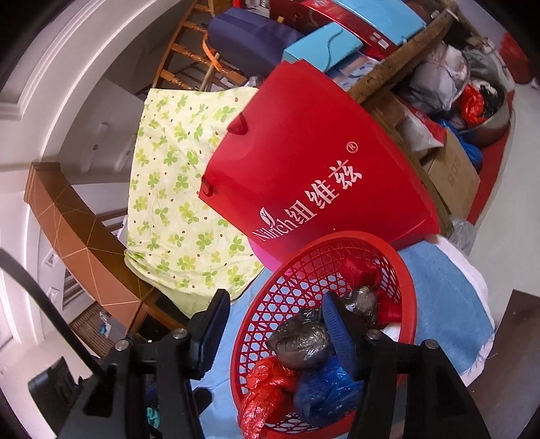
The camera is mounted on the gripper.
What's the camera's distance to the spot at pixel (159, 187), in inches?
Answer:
About 47.3 inches
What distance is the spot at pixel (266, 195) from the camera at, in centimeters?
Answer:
About 30.7 centimeters
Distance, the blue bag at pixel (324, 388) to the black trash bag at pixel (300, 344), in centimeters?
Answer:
About 5.2 centimeters
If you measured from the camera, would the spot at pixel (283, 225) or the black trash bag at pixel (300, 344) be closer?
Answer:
The black trash bag at pixel (300, 344)
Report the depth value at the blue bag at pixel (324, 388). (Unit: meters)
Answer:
About 0.138 meters
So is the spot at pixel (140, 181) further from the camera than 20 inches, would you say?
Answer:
Yes
